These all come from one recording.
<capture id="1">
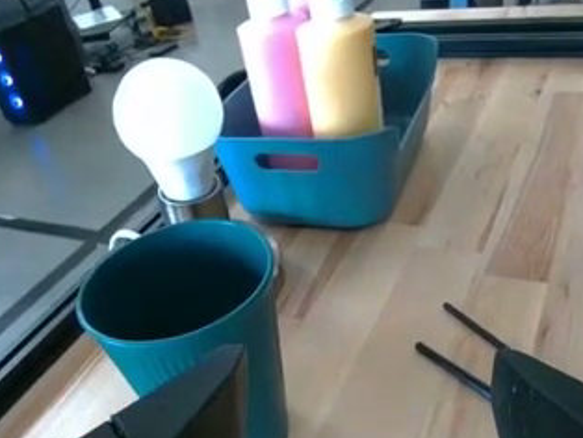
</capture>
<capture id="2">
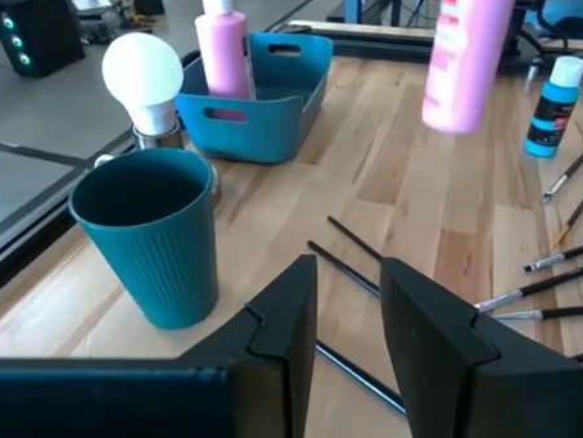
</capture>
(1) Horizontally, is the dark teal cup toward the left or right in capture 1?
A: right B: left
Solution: B
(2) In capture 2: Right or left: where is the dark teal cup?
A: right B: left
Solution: B
